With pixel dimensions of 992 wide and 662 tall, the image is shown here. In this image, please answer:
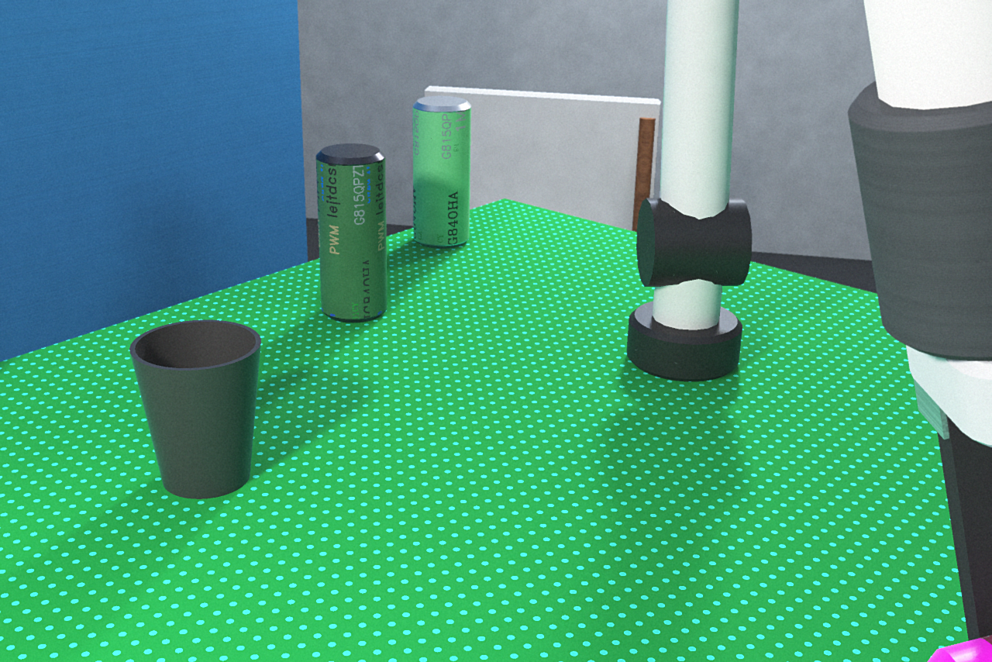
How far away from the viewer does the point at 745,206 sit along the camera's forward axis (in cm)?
86.1

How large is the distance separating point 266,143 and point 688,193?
2.435ft

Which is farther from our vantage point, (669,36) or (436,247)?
(436,247)

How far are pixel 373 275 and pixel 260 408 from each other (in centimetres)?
17.5

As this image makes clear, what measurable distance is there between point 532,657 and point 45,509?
11.95 inches

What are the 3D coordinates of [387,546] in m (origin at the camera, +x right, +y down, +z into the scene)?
(-0.060, 0.119, 0.672)

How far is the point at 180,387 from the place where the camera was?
67.6 centimetres

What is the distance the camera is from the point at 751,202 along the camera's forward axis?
13.048 ft

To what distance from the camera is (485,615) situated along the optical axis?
0.616 meters

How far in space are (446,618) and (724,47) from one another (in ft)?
1.437

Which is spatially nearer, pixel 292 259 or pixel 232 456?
pixel 232 456

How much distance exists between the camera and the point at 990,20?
29.7 cm

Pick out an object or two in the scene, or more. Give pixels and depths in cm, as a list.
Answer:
- can (441, 171): 110.9 cm

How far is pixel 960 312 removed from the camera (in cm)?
32.4

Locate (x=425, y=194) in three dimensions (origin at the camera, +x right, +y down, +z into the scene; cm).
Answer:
(-6.4, -12.6, 112.1)

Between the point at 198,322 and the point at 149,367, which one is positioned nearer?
the point at 149,367

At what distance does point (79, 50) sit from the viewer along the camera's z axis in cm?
123.4

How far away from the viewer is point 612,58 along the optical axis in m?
3.880
